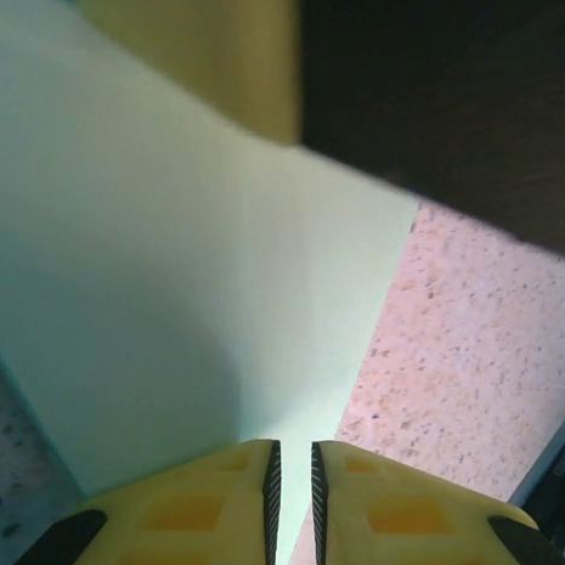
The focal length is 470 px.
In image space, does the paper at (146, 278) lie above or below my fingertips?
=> above
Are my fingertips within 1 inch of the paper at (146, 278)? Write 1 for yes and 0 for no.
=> 0
